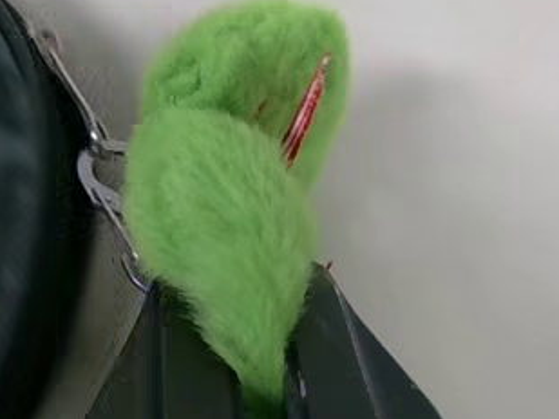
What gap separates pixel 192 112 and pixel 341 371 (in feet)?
0.111

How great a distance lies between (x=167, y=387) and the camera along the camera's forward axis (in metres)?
0.064

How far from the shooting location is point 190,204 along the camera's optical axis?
74 millimetres

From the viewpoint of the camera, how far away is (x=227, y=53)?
0.092m

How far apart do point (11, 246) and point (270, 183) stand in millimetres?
60

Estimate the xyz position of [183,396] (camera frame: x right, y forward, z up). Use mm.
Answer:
(-9, 64, -17)

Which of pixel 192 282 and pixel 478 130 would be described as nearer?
pixel 192 282

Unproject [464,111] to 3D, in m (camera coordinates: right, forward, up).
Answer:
(0.035, 0.144, 0.019)

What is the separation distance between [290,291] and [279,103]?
0.036 metres

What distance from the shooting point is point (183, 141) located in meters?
0.078

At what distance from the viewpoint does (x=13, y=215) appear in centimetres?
11.7

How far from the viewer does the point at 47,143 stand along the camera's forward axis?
0.123m

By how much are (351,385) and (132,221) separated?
0.099 ft

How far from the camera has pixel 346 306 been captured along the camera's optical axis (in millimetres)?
76

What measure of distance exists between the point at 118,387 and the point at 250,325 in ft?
0.045

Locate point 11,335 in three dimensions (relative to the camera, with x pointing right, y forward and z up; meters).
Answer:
(-0.043, 0.110, -0.020)

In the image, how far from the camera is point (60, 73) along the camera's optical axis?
0.456ft

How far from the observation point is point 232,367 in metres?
0.067
